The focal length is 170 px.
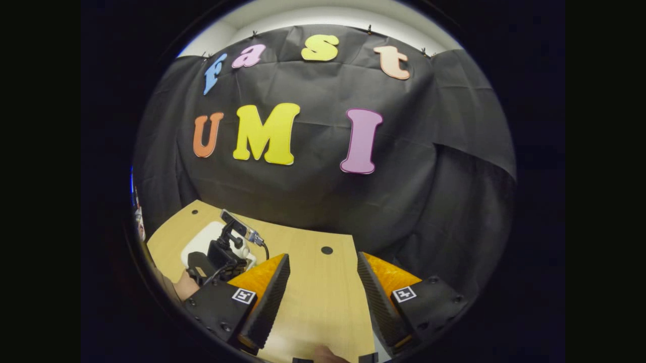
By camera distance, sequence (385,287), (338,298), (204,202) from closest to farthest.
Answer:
(385,287)
(338,298)
(204,202)

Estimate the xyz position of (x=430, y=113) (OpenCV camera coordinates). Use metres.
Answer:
(0.581, -0.446, 0.638)

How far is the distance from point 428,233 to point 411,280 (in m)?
0.871

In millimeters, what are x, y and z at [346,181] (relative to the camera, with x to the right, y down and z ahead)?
(103, -16, 726)

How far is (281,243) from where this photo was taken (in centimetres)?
66.5

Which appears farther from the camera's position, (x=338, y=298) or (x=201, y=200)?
(x=201, y=200)

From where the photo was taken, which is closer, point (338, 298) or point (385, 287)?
point (385, 287)

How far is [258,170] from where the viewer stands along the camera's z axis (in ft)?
2.386

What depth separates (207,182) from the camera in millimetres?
831

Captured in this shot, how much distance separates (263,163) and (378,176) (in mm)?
553

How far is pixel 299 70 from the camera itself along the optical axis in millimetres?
578

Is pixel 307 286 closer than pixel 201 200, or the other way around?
pixel 307 286

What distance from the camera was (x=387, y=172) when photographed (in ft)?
2.352

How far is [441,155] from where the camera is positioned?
2.301 feet

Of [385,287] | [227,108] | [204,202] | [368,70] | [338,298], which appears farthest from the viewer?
[204,202]

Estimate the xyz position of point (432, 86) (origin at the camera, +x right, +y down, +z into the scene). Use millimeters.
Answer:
(637, -659, 584)

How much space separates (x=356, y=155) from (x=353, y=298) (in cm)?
65.8

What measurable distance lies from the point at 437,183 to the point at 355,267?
65.9cm

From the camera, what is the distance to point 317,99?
620 millimetres

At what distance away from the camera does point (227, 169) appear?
767 millimetres

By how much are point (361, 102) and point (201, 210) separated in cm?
112.3

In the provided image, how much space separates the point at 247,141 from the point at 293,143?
251 mm

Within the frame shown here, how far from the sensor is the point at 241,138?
2.280 feet
